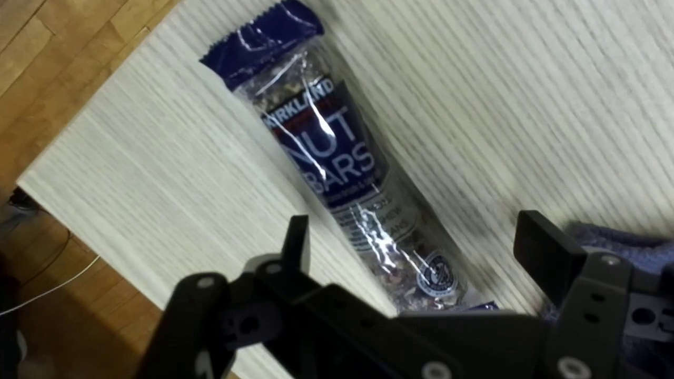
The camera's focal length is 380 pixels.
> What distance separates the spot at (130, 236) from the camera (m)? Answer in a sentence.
That's 0.185 metres.
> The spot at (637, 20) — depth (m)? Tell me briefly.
About 0.138 metres from the camera.
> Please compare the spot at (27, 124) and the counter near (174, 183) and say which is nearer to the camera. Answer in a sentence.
I'd say the counter near (174, 183).
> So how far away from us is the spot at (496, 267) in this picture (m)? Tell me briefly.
Roughly 0.178 metres from the viewpoint.
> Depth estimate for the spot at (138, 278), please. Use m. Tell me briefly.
About 0.193 metres.
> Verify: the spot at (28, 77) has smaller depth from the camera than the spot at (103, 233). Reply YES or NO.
NO.
